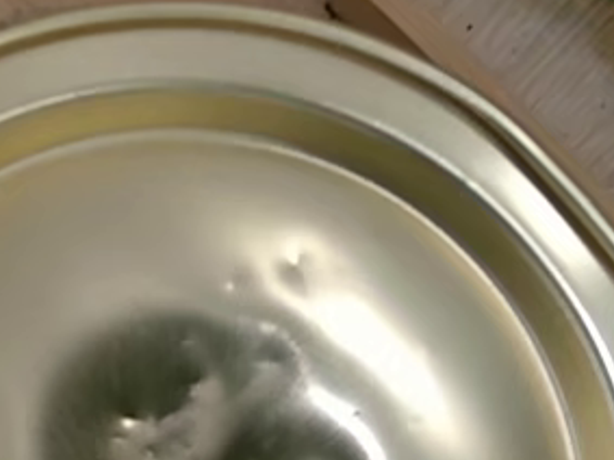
- the surface at (81, 354) camera range (inches): 5
- the surface at (85, 335) distance from the surface at (539, 224) (inches): 3
- range to the surface at (539, 224) (inches): 5
- the surface at (330, 378) camera depth (inches): 5
- the surface at (185, 74) distance to camera (inches): 5
- the surface at (207, 250) z-depth (inches): 6
